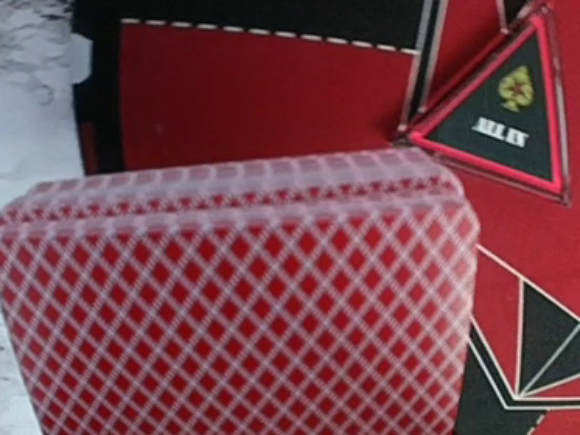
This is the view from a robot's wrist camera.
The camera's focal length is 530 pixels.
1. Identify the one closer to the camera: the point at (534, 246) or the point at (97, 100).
the point at (97, 100)
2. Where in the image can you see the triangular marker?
(496, 107)
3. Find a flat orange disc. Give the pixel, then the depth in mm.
not in frame
